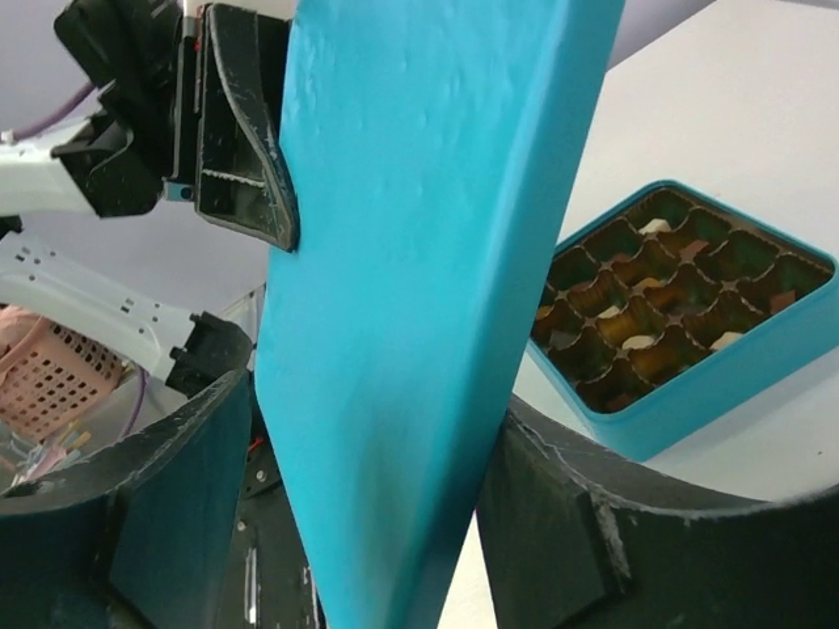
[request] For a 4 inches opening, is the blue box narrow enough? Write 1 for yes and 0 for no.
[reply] 0
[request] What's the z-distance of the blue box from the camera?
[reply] About 17.1 inches.
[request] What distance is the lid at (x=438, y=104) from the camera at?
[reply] About 4.8 inches.
